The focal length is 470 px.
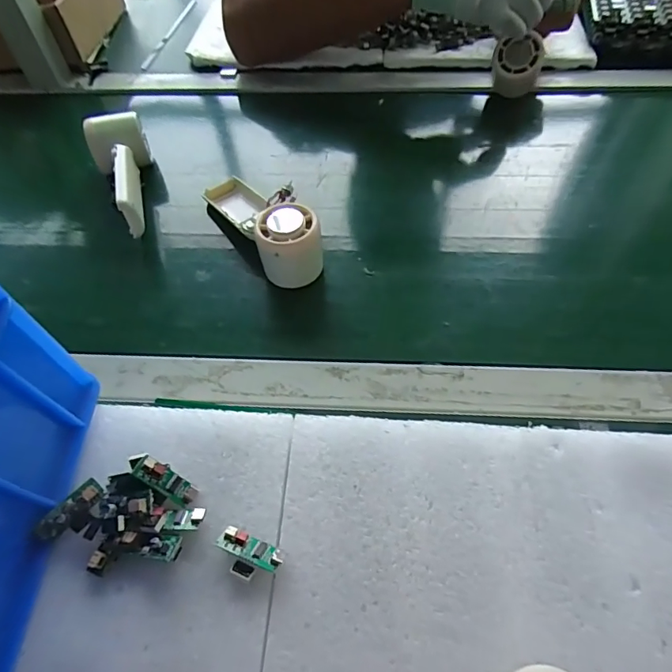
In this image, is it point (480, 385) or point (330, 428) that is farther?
point (480, 385)

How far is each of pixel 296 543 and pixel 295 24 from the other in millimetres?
597

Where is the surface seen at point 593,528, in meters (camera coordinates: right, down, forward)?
(0.150, 0.112, 0.272)

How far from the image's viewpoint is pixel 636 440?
0.980 feet

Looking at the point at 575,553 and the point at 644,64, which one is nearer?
the point at 575,553

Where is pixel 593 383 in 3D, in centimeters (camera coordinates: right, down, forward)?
(19.5, 3.6, 35.5)

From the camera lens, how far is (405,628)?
248 millimetres

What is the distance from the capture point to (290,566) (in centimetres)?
26.4

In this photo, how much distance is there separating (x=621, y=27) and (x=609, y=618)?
0.683 meters

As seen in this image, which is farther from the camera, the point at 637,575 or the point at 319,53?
the point at 319,53

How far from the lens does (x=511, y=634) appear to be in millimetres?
244

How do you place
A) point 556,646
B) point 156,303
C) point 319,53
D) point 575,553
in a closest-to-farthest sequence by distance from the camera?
point 556,646 → point 575,553 → point 156,303 → point 319,53

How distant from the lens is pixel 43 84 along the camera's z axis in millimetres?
608

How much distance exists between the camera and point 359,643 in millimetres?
245

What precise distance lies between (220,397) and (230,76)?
1.598 ft

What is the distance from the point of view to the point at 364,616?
0.251 m

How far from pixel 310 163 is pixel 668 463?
35.57 inches

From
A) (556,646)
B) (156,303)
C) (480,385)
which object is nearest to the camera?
(556,646)

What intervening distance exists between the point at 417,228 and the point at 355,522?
3.105ft

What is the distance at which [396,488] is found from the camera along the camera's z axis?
28.6 cm

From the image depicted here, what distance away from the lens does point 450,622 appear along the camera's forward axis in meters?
0.248

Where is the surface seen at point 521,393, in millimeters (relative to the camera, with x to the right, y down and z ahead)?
(140, 43, 353)

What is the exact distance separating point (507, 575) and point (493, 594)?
0.49 inches
